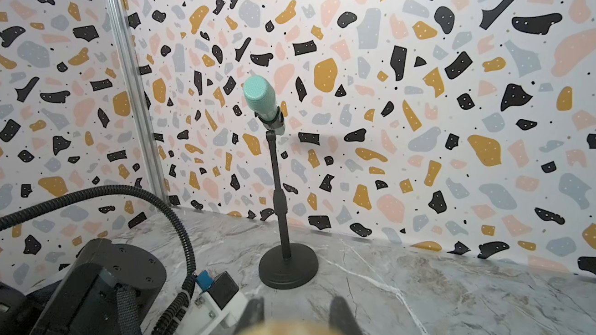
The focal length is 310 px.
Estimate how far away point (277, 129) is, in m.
0.577
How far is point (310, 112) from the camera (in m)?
0.682
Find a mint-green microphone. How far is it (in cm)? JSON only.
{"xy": [259, 94], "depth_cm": 43.3}
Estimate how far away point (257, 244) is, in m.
0.685
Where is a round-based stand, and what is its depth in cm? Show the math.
Location: (281, 272)
Edges: (258, 269), (318, 263)
Span in the image = sqrt((318 - 258)**2 + (269 - 263)**2) = 60 px
Real span ~ 11.3 cm
Distance = focal length * real span / span in the image = 310 * 11.3 / 60 = 58.4 cm
